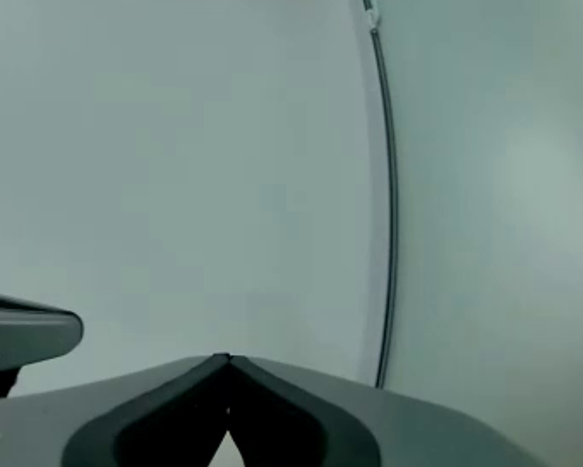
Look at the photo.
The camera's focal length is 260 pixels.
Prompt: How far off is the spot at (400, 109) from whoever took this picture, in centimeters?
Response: 63 cm

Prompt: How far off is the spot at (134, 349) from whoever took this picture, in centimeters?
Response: 51 cm

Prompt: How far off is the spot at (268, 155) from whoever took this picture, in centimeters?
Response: 65 cm

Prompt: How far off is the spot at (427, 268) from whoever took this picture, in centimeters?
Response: 58 cm

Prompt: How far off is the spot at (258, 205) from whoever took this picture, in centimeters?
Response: 64 cm

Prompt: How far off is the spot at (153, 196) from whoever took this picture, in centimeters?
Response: 53 cm

